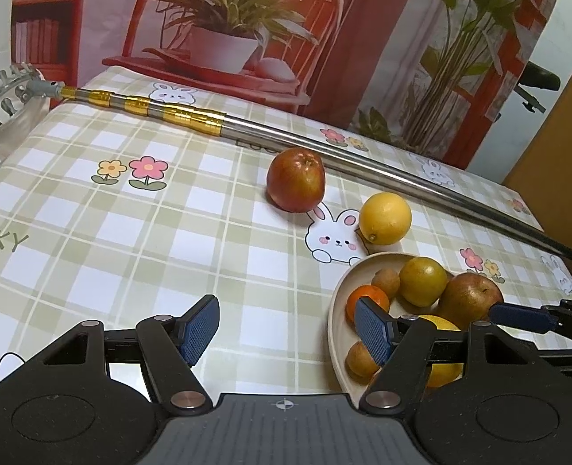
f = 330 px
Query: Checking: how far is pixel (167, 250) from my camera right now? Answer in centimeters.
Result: 26.1 centimeters.
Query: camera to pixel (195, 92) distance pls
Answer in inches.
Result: I'd estimate 18.8 inches.
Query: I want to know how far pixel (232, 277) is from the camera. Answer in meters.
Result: Roughly 0.265 meters.
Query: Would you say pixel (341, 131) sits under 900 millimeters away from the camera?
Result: yes
